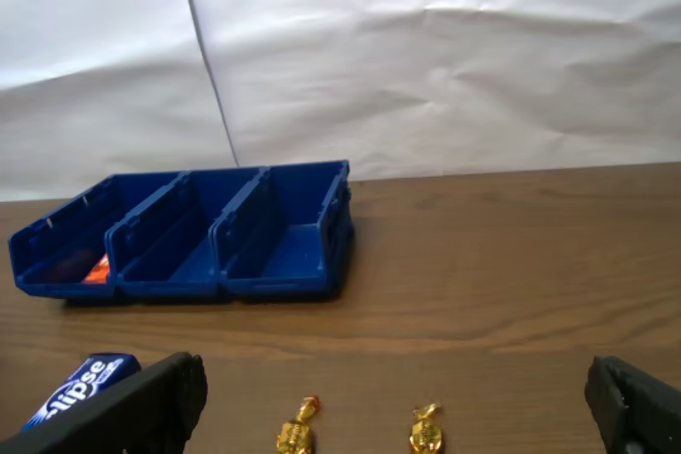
> From the tips of the fingers, how far is it to the gold candy @ (425,433) in meters? Number only.
0.188
> Suppose you drive the end effector forward by 0.14 metres. Would you still come up short of the blue three-compartment tray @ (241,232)? Answer yes or no.
yes
> Horizontally speaking, is the blue three-compartment tray right of the tool tip? Answer yes or no.
no
